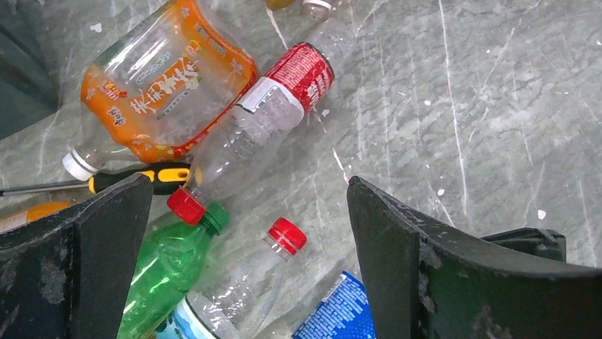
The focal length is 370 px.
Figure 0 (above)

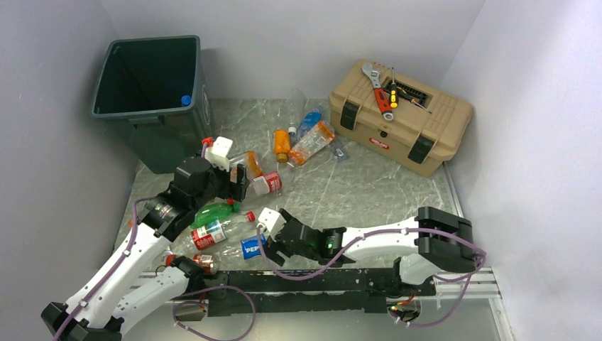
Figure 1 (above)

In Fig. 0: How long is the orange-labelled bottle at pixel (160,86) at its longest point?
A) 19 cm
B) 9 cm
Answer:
A)
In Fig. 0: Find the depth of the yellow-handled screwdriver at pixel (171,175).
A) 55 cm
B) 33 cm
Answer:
B)
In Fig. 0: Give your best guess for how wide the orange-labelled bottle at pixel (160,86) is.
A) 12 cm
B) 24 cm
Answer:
A)
